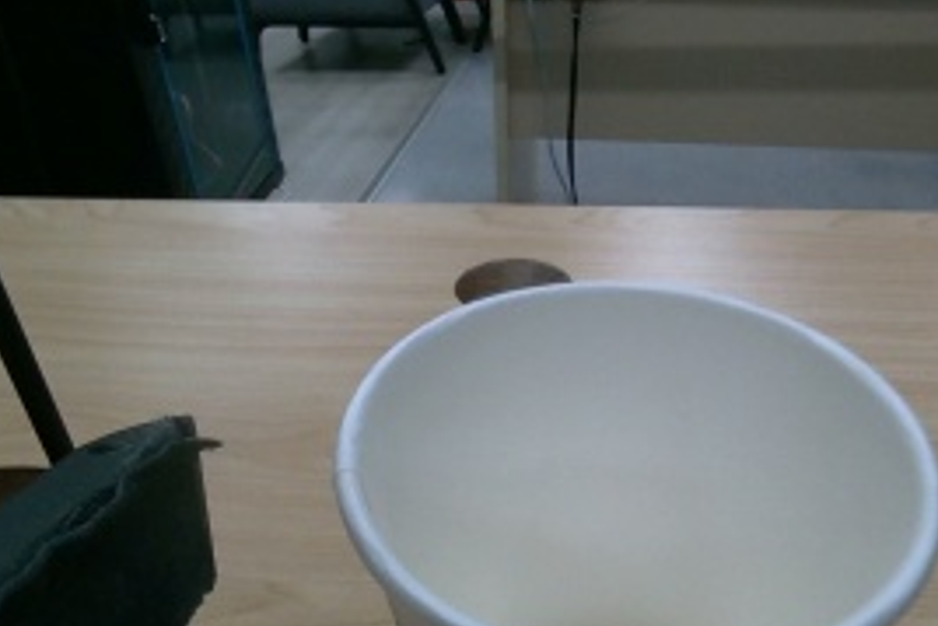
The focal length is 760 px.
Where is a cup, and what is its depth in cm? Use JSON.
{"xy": [638, 473], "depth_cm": 14.7}
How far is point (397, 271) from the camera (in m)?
0.33
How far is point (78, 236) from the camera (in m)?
0.37
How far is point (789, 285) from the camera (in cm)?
31.9
